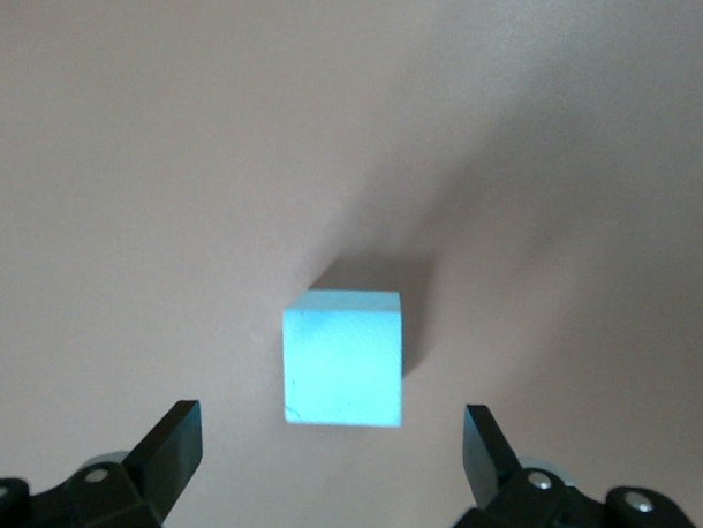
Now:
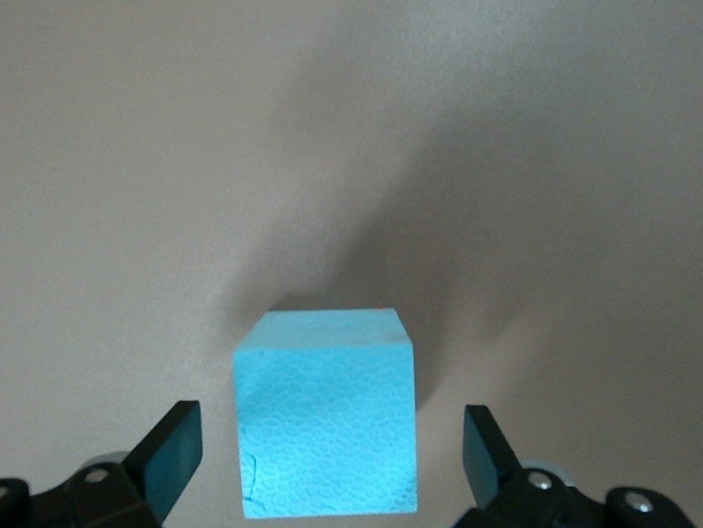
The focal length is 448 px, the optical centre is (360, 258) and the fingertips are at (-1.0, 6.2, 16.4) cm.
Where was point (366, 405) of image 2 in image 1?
[368, 352]
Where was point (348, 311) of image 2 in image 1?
[365, 292]
